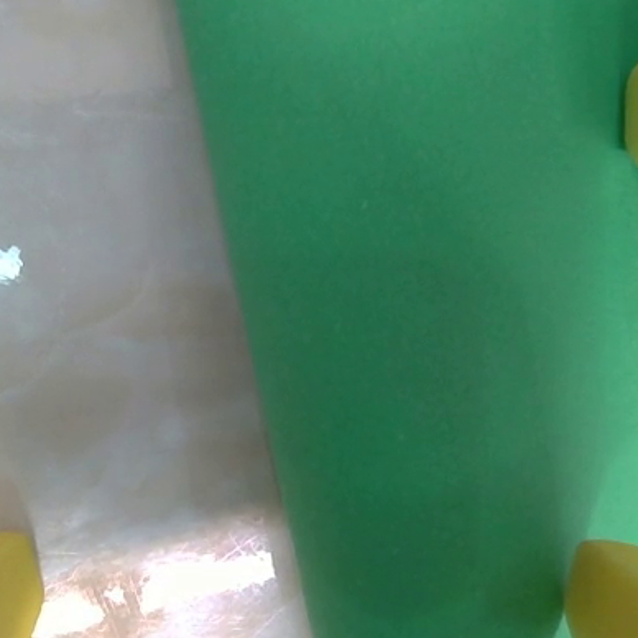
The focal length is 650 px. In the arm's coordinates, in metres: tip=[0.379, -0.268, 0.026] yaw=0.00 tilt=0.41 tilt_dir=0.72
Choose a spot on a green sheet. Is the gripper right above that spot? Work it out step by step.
Green sheet: at (489, 313)
Spot straight below the gripper: (294, 553)
Offset right in the picture ≈ 0.026 m
Offset up in the picture ≈ 0.037 m
Picture right, in the arm's axes = (cos(yaw), sin(yaw)) = (cos(0.00), sin(0.00)) = (1.000, 0.000)
Picture up, in the arm's axes = (-sin(yaw), cos(yaw)) = (0.000, 1.000)
Move = offset right × picture right + offset up × picture up = 0.026 × (1.000, 0.000) + 0.037 × (0.000, 1.000) = (0.026, 0.037) m
Target = tip + move = (0.379, -0.268) + (0.026, 0.037) = (0.405, -0.231) m
Distance to move = √(0.026² + 0.037²) = 0.045 m
Lined up (within 0.02 m)? 0.045 ≥ 0.02, so no
